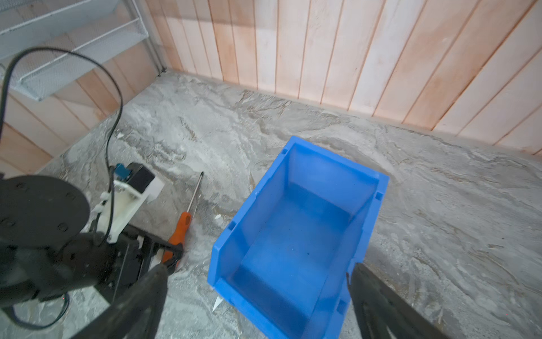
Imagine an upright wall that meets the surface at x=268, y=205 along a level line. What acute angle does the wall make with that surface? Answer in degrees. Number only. 2
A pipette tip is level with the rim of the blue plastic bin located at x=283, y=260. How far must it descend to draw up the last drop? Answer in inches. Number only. 4.2
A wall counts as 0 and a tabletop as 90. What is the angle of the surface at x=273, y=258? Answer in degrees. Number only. 89
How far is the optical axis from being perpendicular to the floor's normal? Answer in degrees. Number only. 55
